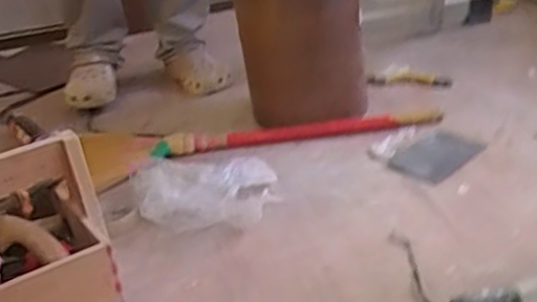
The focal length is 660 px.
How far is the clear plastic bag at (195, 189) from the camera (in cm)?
110.7
